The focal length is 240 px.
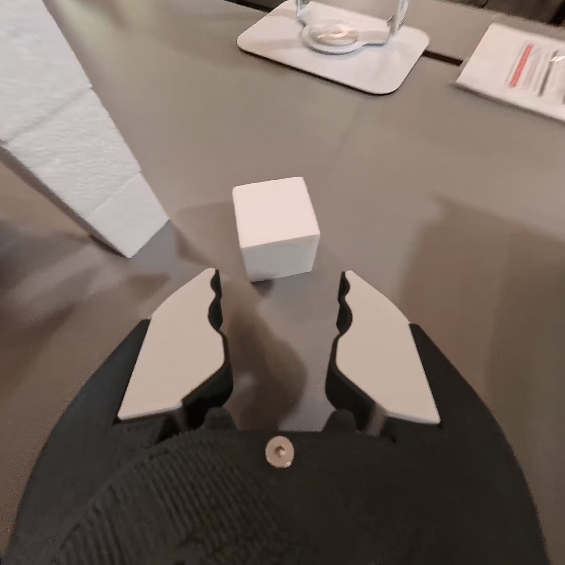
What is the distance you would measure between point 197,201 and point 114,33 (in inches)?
13.25

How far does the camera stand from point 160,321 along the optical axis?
0.293 feet

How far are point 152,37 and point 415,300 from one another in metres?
0.473

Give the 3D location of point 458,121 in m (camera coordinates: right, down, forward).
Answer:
(0.194, -0.177, 0.269)

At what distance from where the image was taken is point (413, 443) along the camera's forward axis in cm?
5.6

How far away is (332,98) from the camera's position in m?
0.284

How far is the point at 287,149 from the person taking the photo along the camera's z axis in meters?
0.248

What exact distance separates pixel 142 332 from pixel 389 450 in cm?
8.1

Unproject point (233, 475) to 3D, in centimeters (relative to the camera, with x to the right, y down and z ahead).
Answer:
(-0.9, 3.7, 4.6)

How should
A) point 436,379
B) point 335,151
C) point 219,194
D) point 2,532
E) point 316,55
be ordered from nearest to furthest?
point 436,379, point 2,532, point 219,194, point 335,151, point 316,55

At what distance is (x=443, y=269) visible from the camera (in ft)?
0.635

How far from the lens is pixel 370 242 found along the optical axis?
203mm

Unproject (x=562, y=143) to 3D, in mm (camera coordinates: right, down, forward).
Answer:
(292, -146, 256)

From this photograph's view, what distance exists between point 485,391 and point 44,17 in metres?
0.293

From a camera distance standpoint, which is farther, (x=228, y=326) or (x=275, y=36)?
(x=275, y=36)

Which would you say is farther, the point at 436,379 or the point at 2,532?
the point at 2,532

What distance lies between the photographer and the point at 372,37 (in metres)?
0.324

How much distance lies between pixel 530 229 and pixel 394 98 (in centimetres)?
20.3

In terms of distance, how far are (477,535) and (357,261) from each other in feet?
0.554

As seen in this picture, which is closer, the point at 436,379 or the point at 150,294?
the point at 436,379

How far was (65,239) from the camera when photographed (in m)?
0.200

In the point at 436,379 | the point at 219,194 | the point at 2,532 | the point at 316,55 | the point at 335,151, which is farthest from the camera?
the point at 316,55

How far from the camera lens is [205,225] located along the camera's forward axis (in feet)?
0.683
